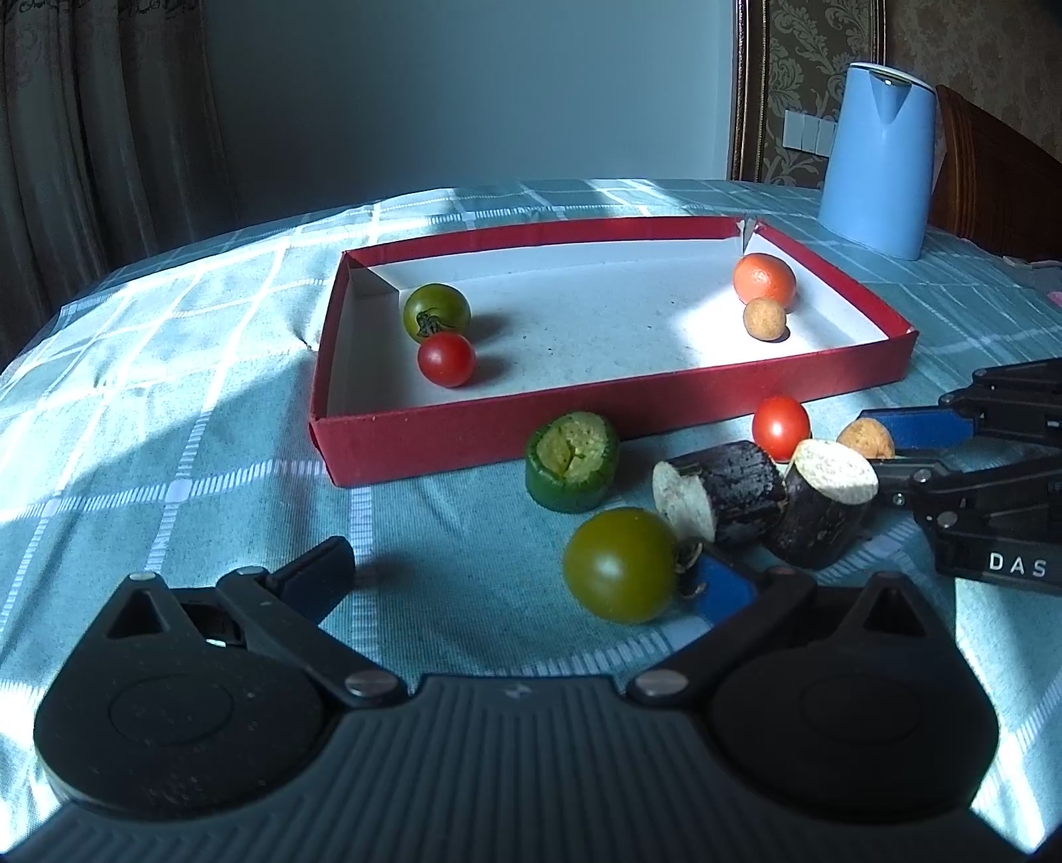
If the image were rotated by two quarter turns, would the blue kettle sit on the right or left? Answer: Left.
When the blue kettle is pulled away from the red cherry tomato seen at (444,354), which side of the blue kettle goes first, left or right? Answer: Right.
Is the sign of range_to(the red cherry tomato seen at (444,354)) minus range_to(the green tomato seen at (621,561)) positive or negative? Answer: Positive.
In a coordinate system for this image where y increases upward, would the green tomato seen at (621,561) get a lower y value than the red cherry tomato seen at (444,354)? Answer: Yes.
Which side edge of the image is the green tomato seen at (621,561) not nearer to than the red cherry tomato seen at (444,354), left or right? Answer: Left.
A robot reported the green tomato seen at (621,561) as the less distant object compared with the red cherry tomato seen at (444,354). Was that report accurate? Answer: Yes.
